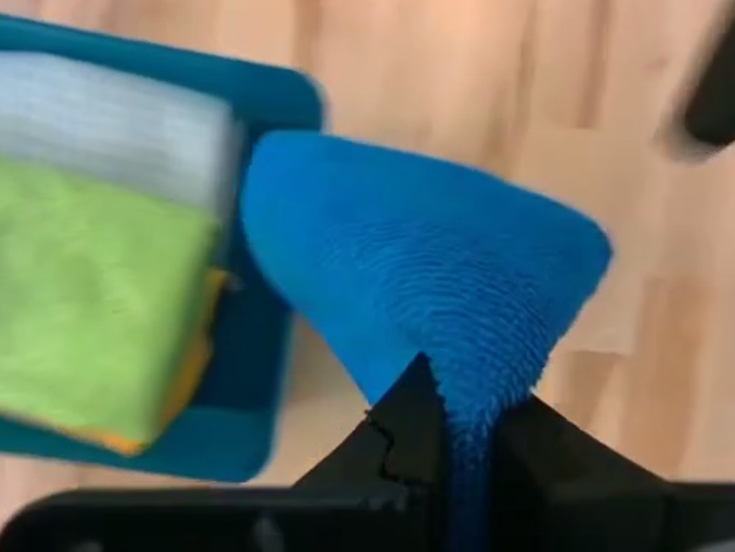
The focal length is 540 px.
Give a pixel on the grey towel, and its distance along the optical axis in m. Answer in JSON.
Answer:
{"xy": [66, 113], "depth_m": 0.261}

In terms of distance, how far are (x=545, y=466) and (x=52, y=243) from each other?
240 millimetres

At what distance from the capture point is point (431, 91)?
302mm

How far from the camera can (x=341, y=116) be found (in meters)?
0.302

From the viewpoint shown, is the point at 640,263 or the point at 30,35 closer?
the point at 30,35

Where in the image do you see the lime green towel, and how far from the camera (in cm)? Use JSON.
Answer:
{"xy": [17, 278], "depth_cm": 23.8}

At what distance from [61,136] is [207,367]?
0.446 ft

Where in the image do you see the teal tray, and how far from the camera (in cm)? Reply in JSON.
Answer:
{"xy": [271, 361], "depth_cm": 30.4}

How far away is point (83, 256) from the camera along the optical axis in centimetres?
24.0

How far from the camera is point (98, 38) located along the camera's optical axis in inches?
9.71

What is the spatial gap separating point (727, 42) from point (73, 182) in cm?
24.9

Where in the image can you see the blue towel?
(420,261)

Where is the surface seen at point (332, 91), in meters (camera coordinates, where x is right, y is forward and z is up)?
(-0.019, 0.301, 0.103)

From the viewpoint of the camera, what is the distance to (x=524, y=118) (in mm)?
304

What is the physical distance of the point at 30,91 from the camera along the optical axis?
0.854 ft

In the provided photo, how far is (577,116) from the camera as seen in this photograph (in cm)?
30.5

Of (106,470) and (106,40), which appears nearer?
(106,40)

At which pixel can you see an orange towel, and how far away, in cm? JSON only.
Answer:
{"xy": [172, 400], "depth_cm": 26.0}

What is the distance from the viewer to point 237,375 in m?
0.304

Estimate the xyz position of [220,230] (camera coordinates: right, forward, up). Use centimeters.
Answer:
(-6.9, 25.8, 2.1)

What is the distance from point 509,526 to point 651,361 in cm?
29.4
